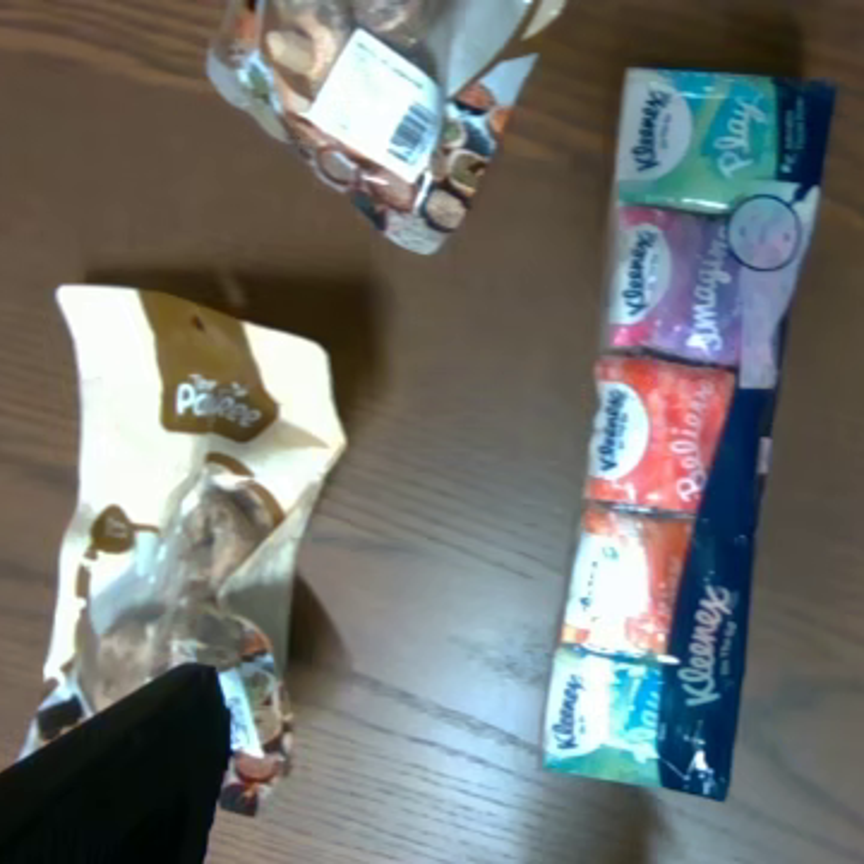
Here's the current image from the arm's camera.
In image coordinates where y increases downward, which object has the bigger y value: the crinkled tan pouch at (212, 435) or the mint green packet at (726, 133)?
the crinkled tan pouch
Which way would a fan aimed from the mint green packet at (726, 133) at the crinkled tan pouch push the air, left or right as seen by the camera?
left
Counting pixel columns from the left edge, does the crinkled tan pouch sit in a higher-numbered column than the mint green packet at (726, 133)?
no
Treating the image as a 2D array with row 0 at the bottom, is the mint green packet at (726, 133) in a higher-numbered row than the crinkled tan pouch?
yes
